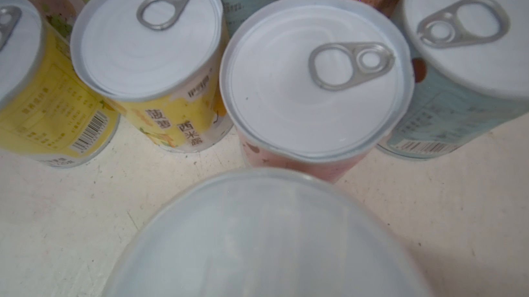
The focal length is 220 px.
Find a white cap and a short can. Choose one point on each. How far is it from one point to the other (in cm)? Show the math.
White cap: pixel (492, 73), depth ~ 8.2 cm
Short can: pixel (22, 103), depth ~ 10.7 cm
Difference across the image ~ 20.3 cm
Depth difference = 10.7 - 8.2 = 2.5 cm
Straight-line distance = sqrt(difference across the image**2 + depth difference**2) = sqrt(20.3**2 + 2.5**2) = 20.5 cm
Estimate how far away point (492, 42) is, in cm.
8.5
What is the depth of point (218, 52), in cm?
10.2
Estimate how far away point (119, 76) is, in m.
0.100
